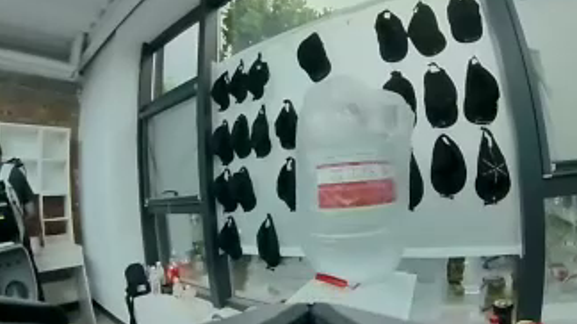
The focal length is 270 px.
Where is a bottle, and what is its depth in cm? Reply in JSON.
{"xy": [353, 134], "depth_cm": 58.5}
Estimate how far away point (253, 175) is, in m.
1.525
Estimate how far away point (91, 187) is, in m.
2.129
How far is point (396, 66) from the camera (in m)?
1.124
